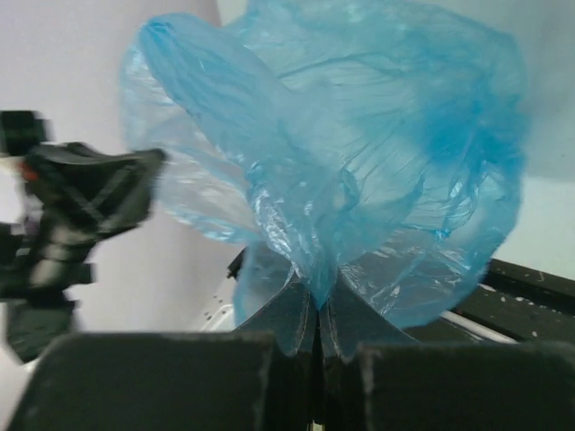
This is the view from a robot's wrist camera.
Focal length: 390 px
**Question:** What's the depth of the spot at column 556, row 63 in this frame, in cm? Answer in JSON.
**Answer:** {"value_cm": 25.2}

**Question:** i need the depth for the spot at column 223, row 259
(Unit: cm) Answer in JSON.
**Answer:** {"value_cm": 90.6}

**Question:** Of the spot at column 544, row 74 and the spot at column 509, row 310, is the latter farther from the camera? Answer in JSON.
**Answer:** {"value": true}

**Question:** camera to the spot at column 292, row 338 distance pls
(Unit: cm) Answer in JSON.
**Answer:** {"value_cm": 7.0}

